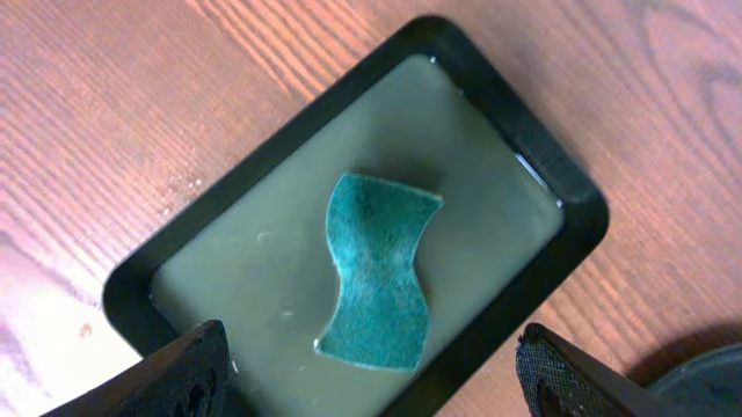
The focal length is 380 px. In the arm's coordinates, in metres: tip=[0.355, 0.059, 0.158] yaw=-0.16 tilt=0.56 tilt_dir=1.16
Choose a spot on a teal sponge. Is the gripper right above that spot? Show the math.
Teal sponge: at (377, 272)
Spot straight below the gripper: (337, 281)
Offset right in the image ≈ 0.024 m
Offset up in the image ≈ 0.006 m
Image right, in the arm's axes = (cos(yaw), sin(yaw)) = (cos(-0.16), sin(-0.16)) = (0.987, -0.159)
Image up, in the arm's axes = (-sin(yaw), cos(yaw)) = (0.159, 0.987)
Move = offset right × image right + offset up × image up = 0.024 × (0.987, -0.159) + 0.006 × (0.159, 0.987) = (0.025, 0.002) m
Goal = tip + move = (0.355, 0.059) + (0.025, 0.002) = (0.380, 0.061) m
Distance to move = √(0.025² + 0.002²) = 0.025 m
Lined up (within 0.02 m)? 0.025 ≥ 0.02, so no
